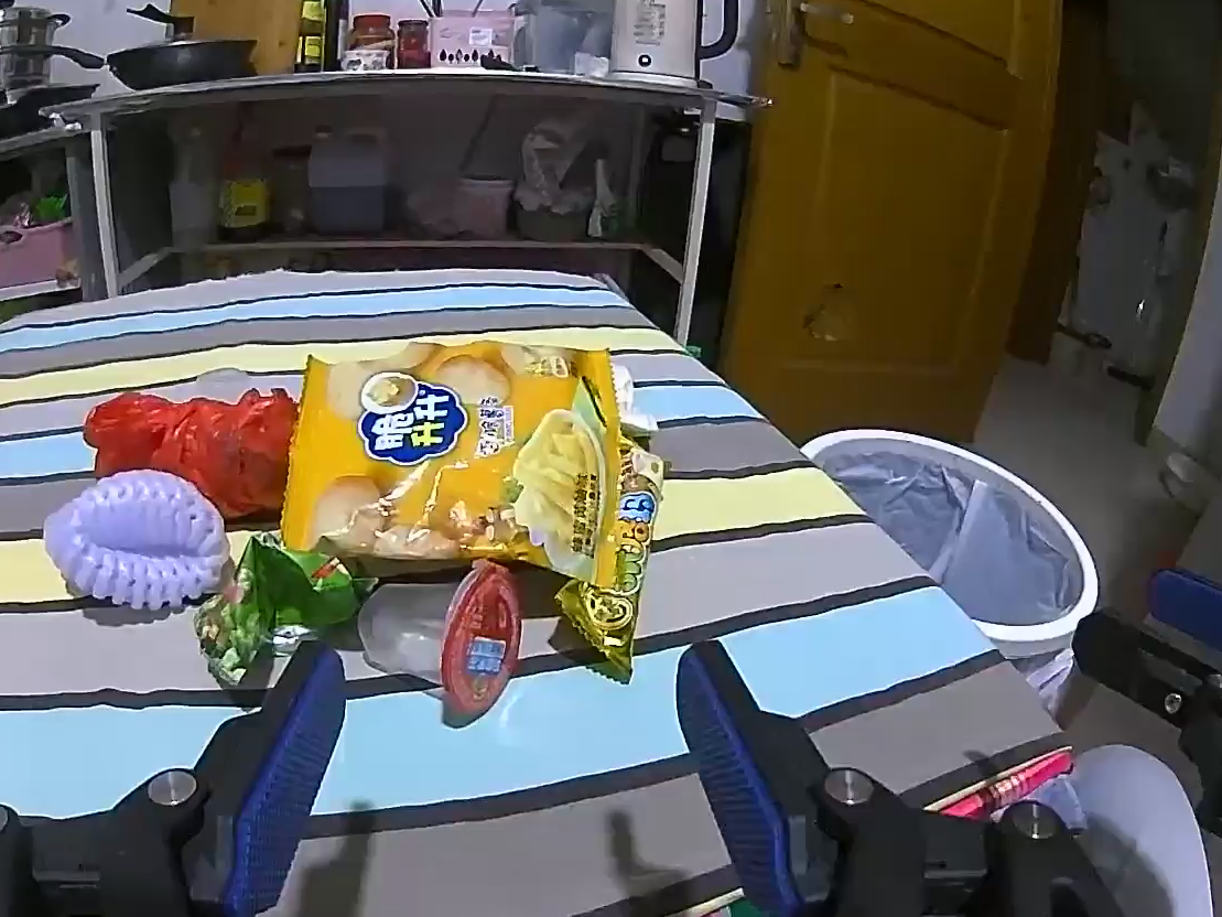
Measured across, the yellow wrapper @ x=483, y=448 comes to 12.0 cm.
Between the white kettle @ x=655, y=40 and the green packet @ x=281, y=597, the one lying at greater depth is the white kettle.
Between the yellow wrapper @ x=483, y=448 and the green packet @ x=281, y=597, the distance is 8.4 cm.
